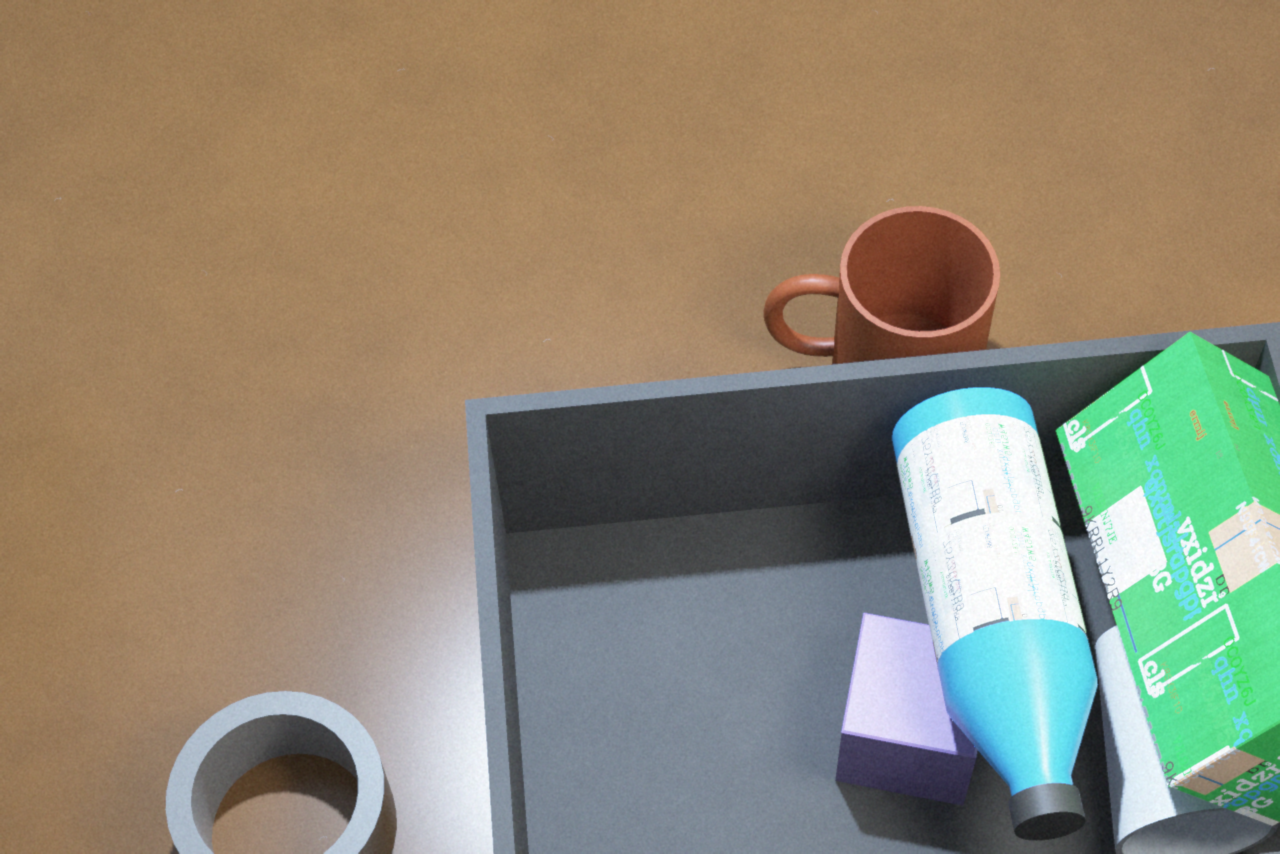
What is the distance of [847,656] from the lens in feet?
3.47

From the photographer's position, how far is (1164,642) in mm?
927

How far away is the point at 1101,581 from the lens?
1075mm

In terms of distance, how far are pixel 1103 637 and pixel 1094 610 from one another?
0.192 ft

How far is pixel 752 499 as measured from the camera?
3.583ft

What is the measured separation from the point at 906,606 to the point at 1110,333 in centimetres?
19.9

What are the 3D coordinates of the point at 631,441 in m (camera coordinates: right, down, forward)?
(-0.004, 0.007, 1.031)

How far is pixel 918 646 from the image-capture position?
994 mm

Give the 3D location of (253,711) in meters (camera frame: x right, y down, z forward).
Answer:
(-0.178, 0.131, 1.004)

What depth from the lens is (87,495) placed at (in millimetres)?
1120

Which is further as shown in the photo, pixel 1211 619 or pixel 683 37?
pixel 683 37

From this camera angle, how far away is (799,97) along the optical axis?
1.24 m

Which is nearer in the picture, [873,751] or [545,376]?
[873,751]

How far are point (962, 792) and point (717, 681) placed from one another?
0.427 ft

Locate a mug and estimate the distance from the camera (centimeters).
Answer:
[901, 290], 113.8 centimeters

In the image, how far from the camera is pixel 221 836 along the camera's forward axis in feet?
3.36

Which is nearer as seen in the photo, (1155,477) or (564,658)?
(1155,477)

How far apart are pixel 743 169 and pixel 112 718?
453 millimetres
